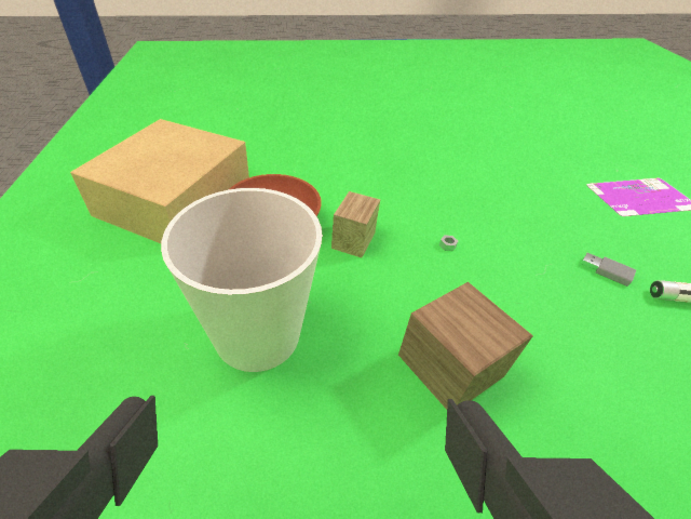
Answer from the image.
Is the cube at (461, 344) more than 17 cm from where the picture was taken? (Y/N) Y.
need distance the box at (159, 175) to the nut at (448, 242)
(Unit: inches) 10.1 in.
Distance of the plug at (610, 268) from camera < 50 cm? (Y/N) Y.
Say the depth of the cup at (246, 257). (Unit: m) 0.267 m.
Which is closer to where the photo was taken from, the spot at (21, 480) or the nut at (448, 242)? The spot at (21, 480).
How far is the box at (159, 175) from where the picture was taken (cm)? 32.1 cm.
